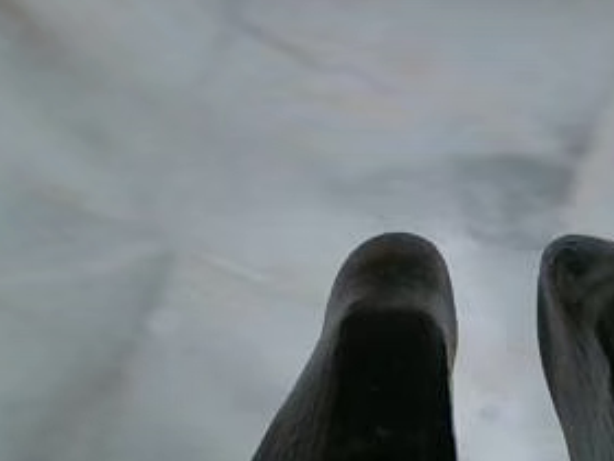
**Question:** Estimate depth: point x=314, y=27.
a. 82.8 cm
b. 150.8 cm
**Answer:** a

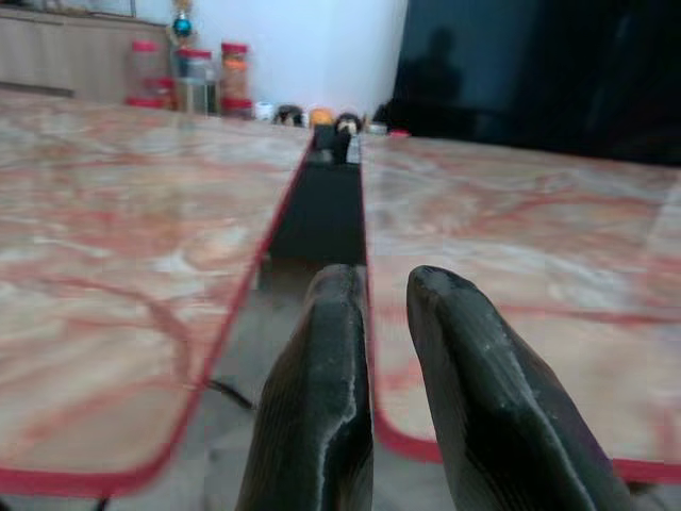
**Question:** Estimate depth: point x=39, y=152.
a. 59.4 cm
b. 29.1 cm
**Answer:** a

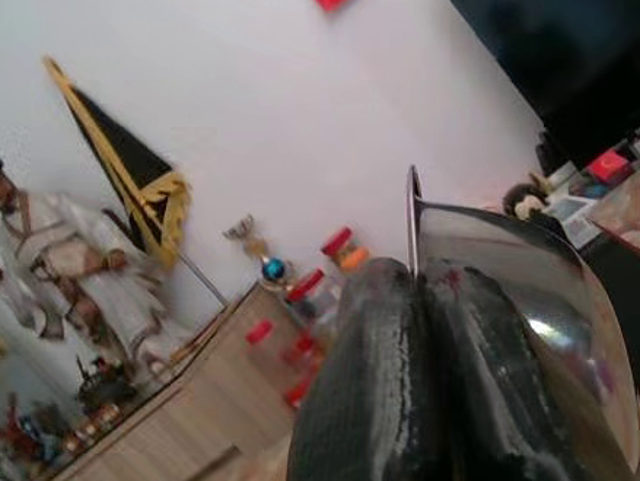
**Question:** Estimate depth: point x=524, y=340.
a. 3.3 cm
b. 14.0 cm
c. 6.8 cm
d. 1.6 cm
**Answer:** c

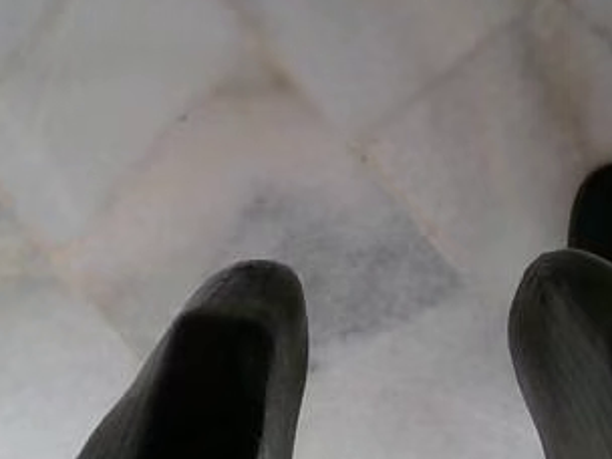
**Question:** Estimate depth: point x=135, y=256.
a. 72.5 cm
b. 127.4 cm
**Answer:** a

